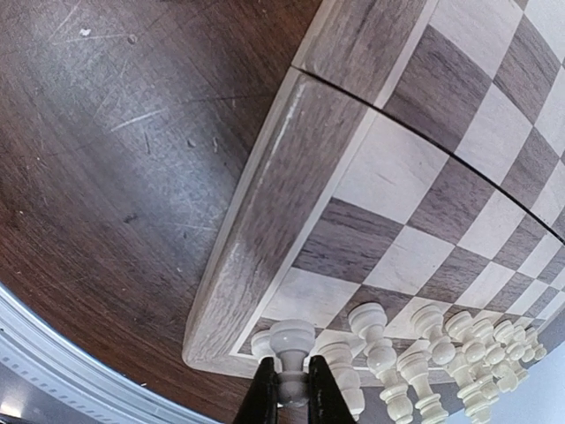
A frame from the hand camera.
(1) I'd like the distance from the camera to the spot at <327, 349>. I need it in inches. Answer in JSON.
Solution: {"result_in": 5.2}
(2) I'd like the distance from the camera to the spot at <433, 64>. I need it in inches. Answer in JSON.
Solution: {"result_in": 2.8}
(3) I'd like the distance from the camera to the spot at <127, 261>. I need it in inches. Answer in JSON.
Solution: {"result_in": 4.9}
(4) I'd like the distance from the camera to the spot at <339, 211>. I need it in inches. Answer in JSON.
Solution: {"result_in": 3.7}
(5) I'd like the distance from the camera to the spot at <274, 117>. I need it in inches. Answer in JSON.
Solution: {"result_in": 3.3}
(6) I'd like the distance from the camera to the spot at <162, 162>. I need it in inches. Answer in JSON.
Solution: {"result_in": 4.1}
